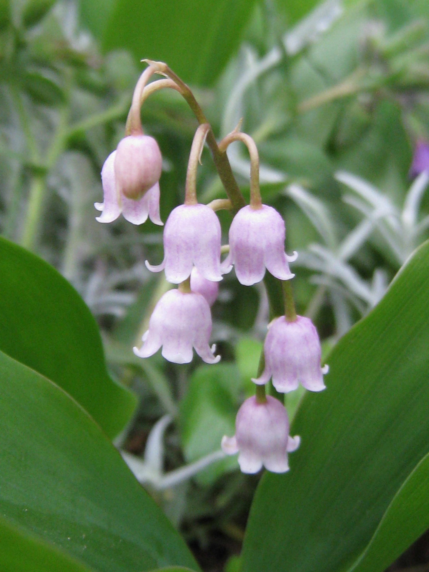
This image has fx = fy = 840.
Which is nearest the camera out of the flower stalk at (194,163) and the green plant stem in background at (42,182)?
Of the two, the flower stalk at (194,163) and the green plant stem in background at (42,182), the one nearest the camera is the flower stalk.
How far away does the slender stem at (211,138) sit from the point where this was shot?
The depth of the slender stem at (211,138) is 0.077 metres.
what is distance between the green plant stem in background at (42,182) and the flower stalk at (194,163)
The estimated distance from the flower stalk at (194,163) to the green plant stem in background at (42,182) is 0.067 metres.
